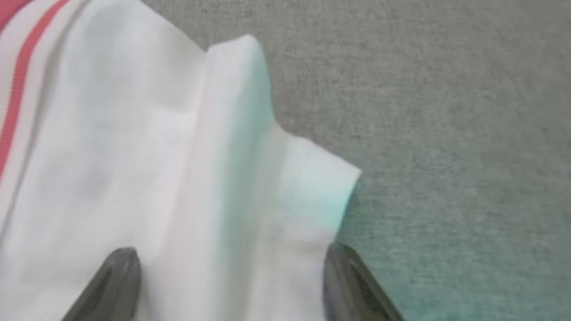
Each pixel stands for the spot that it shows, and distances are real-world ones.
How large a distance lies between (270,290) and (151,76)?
2.52 inches

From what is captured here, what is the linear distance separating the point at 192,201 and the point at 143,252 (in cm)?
1.6

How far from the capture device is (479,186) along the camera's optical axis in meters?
0.121

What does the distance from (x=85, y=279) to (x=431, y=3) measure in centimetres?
14.4

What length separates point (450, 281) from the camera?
104 mm

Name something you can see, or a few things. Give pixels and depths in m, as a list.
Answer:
- garment [186, 205]: 0.097 m

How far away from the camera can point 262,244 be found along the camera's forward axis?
0.099m

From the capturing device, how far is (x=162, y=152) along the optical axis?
0.361ft

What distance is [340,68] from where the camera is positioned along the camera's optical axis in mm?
143

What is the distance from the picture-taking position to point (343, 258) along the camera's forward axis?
0.096 metres

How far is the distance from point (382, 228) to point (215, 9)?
0.092 metres

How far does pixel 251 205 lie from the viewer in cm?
10.1

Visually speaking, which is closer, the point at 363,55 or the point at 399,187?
the point at 399,187

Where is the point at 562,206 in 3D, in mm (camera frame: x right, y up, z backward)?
(67, -12, -120)

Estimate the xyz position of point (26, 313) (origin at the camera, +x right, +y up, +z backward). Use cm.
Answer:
(-5.1, -3.0, -8.2)

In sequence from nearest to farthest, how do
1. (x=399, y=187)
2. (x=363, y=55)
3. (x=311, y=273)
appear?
(x=311, y=273)
(x=399, y=187)
(x=363, y=55)

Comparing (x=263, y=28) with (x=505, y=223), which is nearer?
(x=505, y=223)

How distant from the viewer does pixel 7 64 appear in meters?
0.113
